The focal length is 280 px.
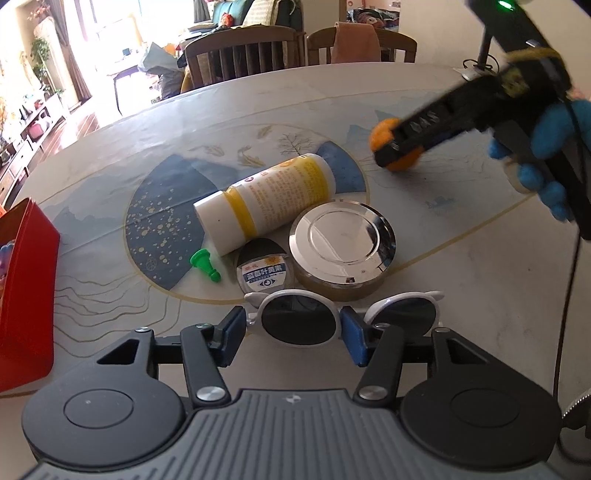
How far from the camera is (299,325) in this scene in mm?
149

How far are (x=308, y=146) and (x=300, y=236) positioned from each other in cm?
15.4

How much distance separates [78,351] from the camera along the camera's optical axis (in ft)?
0.539

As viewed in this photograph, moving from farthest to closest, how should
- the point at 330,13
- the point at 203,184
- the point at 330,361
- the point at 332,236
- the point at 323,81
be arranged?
the point at 330,13, the point at 323,81, the point at 203,184, the point at 332,236, the point at 330,361

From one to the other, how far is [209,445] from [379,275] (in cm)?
15.2

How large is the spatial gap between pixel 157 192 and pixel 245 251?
0.470 ft

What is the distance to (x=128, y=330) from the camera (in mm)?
177

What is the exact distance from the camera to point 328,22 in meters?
1.537

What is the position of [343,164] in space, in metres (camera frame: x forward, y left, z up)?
(0.277, -0.054, 0.087)

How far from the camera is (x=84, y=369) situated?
0.186ft

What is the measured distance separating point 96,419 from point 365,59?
3.636 feet

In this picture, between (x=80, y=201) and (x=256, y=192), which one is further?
(x=80, y=201)

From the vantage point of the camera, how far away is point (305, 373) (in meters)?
0.158

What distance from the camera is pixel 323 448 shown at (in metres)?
0.041

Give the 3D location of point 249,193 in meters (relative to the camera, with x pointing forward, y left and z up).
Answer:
(0.191, 0.030, 0.038)

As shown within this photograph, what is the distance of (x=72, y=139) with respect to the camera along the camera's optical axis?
2187 mm

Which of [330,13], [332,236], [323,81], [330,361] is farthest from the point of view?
[330,13]

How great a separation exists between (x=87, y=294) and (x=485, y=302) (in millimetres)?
334

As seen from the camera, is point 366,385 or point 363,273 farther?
point 363,273

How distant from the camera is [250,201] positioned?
19.0 cm

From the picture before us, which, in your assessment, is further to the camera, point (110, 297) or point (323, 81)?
point (323, 81)

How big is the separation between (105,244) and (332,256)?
217 mm

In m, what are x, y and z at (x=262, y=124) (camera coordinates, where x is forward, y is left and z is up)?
(0.338, 0.038, 0.162)
